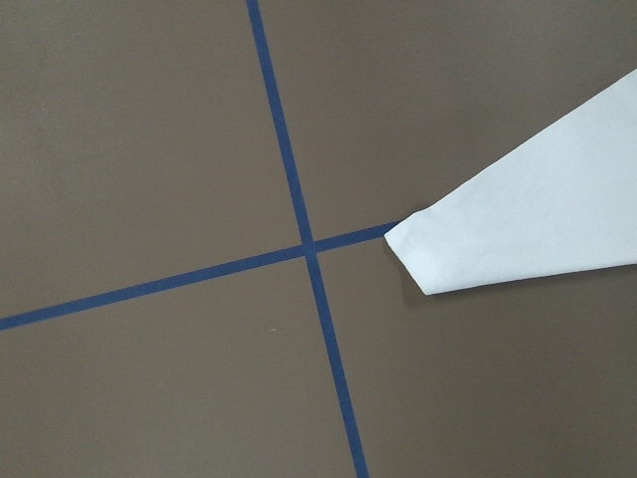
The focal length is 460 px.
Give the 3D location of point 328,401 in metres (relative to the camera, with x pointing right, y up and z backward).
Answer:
(0.008, -0.135, -0.391)

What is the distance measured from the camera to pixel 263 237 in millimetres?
398

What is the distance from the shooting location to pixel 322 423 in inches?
15.40

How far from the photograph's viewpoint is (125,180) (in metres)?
0.40

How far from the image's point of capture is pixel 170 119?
1.328 feet

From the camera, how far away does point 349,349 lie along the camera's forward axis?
15.45 inches

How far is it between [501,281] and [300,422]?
0.677 feet

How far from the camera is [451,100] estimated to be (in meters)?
0.40

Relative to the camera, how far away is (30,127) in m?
0.41

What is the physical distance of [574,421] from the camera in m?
0.38

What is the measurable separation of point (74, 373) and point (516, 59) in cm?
46.7

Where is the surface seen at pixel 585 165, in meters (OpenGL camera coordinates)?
(0.224, 0.064, -0.388)

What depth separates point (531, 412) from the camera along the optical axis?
1.262 ft

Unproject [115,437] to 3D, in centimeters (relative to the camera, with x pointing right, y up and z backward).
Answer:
(-17.5, -16.9, -39.7)

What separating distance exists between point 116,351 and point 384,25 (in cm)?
36.4

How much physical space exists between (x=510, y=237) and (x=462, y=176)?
65mm

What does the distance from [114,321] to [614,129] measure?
0.46 meters

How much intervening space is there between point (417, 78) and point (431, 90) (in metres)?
0.02
